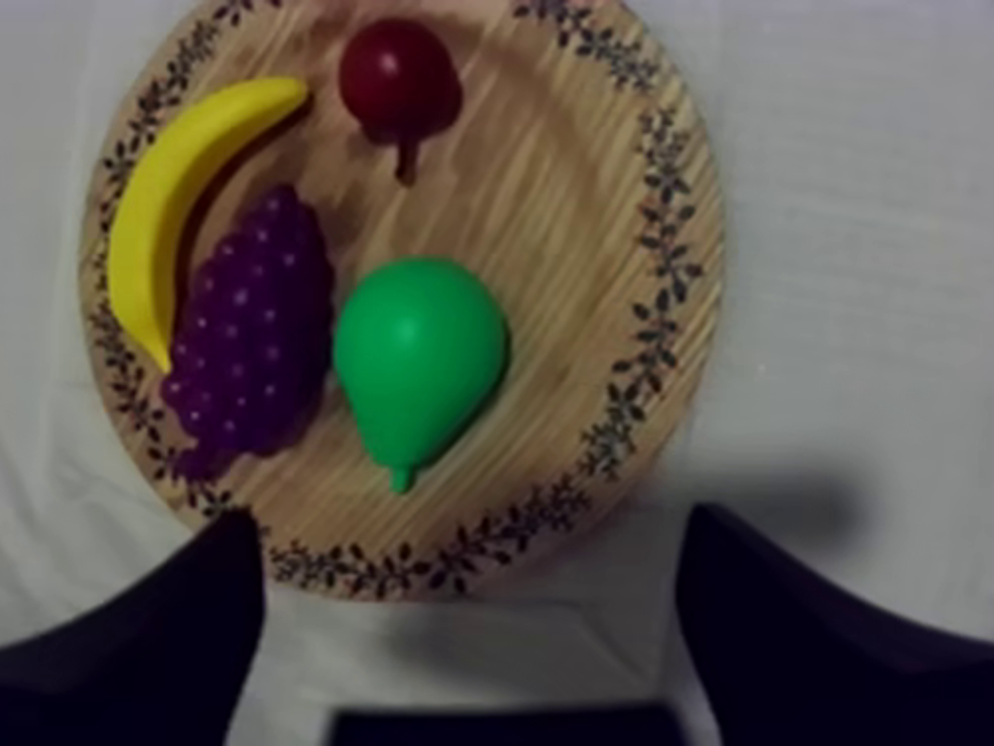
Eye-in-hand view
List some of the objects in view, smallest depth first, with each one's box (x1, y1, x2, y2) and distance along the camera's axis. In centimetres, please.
1. green toy pear: [333, 258, 508, 494], 28.7 cm
2. red toy cherry: [339, 18, 462, 185], 30.3 cm
3. purple toy grapes: [161, 185, 335, 480], 31.7 cm
4. round wooden plate: [79, 0, 722, 599], 32.0 cm
5. yellow toy banana: [107, 77, 310, 373], 34.1 cm

